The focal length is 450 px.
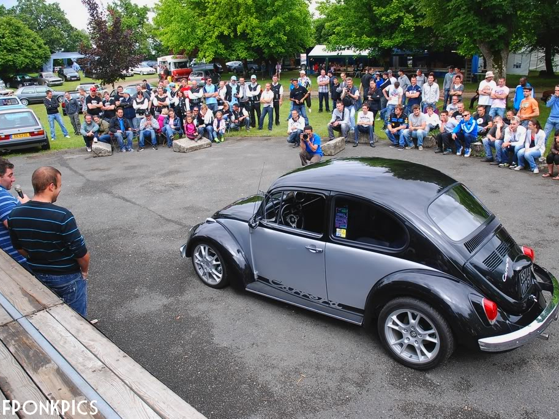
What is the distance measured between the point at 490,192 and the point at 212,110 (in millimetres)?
11063

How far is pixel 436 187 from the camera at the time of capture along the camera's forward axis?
4.90 meters

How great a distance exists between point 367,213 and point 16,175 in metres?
12.5

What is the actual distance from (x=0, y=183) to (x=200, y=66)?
4222 cm

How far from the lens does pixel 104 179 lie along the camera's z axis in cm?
1250

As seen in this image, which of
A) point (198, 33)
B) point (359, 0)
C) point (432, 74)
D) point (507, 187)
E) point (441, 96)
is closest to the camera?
point (507, 187)

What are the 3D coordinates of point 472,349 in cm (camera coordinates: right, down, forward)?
(181, 131, 418)

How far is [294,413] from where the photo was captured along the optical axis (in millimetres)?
4030

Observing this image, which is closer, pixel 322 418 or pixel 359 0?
pixel 322 418

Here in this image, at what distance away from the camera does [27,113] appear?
16.6m

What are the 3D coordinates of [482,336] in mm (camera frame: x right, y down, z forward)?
(1844, 1149, 4049)

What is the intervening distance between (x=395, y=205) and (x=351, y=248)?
0.65 m

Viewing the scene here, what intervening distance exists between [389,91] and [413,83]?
830 mm

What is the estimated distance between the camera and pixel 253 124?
1797 centimetres

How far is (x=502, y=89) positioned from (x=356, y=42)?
22.1m

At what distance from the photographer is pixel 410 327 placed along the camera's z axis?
173 inches

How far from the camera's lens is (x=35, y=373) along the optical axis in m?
3.03

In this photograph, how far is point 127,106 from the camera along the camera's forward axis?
16308 millimetres

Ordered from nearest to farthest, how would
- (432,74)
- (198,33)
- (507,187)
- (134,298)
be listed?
1. (134,298)
2. (507,187)
3. (432,74)
4. (198,33)

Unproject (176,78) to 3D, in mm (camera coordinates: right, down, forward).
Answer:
(-8853, -11289, 38895)

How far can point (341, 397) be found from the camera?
418 cm

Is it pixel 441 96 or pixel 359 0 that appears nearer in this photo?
pixel 441 96
